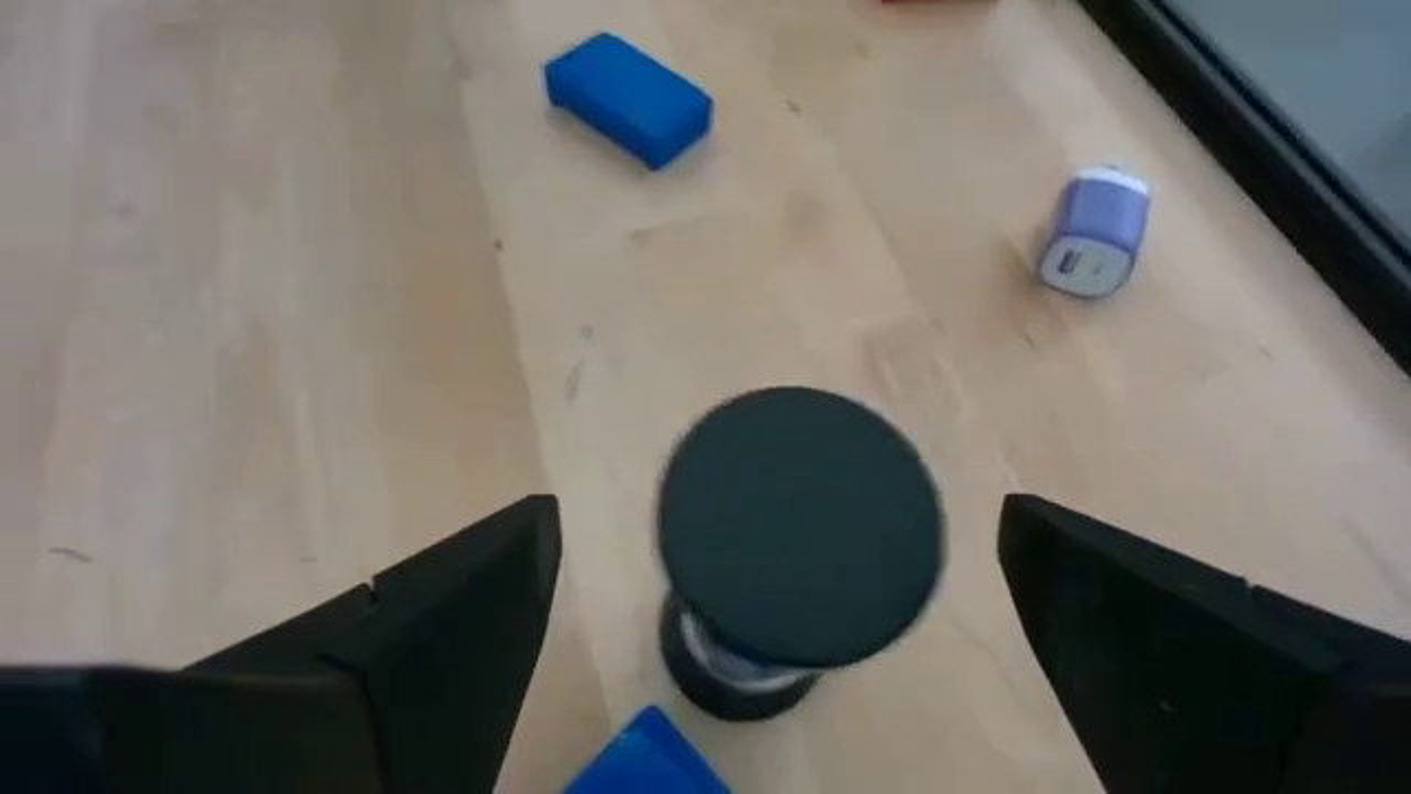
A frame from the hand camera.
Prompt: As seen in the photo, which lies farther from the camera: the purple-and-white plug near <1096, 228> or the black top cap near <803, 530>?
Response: the purple-and-white plug

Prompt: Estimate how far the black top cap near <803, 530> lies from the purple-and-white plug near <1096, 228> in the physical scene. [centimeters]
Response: around 19.8 cm

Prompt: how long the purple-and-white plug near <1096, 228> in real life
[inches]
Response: around 1.8 in

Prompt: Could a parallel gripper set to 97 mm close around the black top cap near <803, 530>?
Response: yes

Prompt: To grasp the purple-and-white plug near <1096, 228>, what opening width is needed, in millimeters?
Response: around 29 mm

